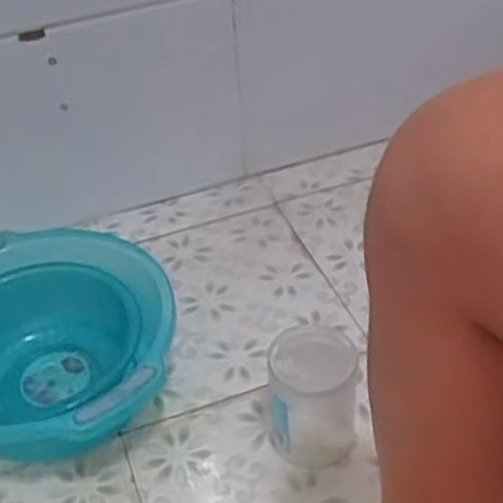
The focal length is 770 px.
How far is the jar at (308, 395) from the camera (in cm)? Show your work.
Opposite edges: (314, 324), (313, 466)
Real span ≈ 14.2 cm
Apparent span = √((314 - 313)² + (466 - 324)²) = 142 px
Distance from the camera = focal length × real span / apparent span = 770 × 14.2 / 142 = 77.0 cm
